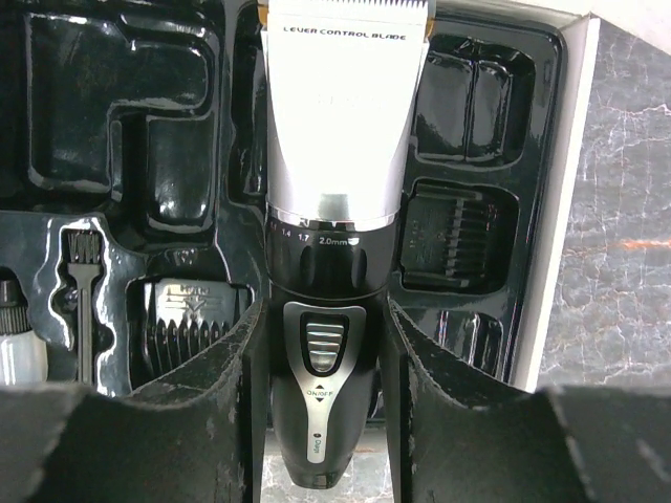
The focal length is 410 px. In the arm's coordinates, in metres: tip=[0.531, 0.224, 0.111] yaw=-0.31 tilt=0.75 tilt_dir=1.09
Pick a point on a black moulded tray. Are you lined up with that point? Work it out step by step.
Black moulded tray: at (133, 125)
Where the gripper would land, going straight down: (328, 309)
Offset right in the image ~ -0.082 m
Offset up in the image ~ 0.075 m
Image right, in the arm's axes = (cos(yaw), sin(yaw)) = (cos(-0.31), sin(-0.31)) = (0.952, -0.305)
Image up, in the arm's axes = (-sin(yaw), cos(yaw)) = (0.305, 0.952)
Move = offset right * image right + offset up * image up = -0.082 * (0.952, -0.305) + 0.075 * (0.305, 0.952) = (-0.055, 0.096) m
New position = tip + move = (0.531, 0.224) + (-0.055, 0.096) = (0.476, 0.320) m
Length of the move = sqrt((-0.055)**2 + 0.096**2) = 0.111 m
Lined up (within 0.02 m)? 0.111 >= 0.02, so no
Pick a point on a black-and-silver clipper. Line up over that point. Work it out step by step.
Black-and-silver clipper: at (346, 60)
Where the gripper would land, going straight down: (328, 309)
Offset right in the image ~ -0.001 m
Offset up in the image ~ 0.073 m
Image right, in the arm's axes = (cos(yaw), sin(yaw)) = (cos(-0.31), sin(-0.31)) = (0.952, -0.305)
Image up, in the arm's axes = (-sin(yaw), cos(yaw)) = (0.305, 0.952)
Move = offset right * image right + offset up * image up = -0.001 * (0.952, -0.305) + 0.073 * (0.305, 0.952) = (0.021, 0.070) m
New position = tip + move = (0.531, 0.224) + (0.021, 0.070) = (0.552, 0.294) m
Length of the move = sqrt(0.021**2 + 0.070**2) = 0.073 m
Lined up before the move (within 0.02 m)? 0.073 >= 0.02, so no
